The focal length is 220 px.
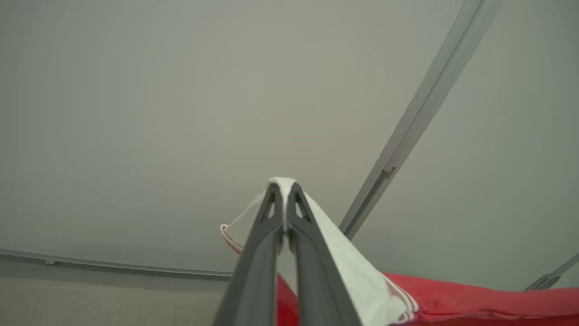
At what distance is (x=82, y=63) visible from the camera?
31.0 centimetres

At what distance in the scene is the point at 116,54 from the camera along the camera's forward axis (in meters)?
0.31

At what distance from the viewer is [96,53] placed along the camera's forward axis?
30.6 centimetres

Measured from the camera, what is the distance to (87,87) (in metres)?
0.33

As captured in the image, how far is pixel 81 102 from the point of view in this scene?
0.34 meters

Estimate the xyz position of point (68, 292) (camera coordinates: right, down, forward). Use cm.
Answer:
(-32.4, 17.7, 30.3)

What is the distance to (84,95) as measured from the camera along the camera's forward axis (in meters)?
0.33

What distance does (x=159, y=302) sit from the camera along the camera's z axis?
0.33 meters

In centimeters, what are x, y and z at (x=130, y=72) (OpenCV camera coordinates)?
(-24.2, -15.1, 32.7)

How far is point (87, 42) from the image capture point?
0.30 metres

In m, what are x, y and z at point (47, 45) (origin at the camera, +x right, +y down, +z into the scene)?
(-0.335, -0.175, 0.283)

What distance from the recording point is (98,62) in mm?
312
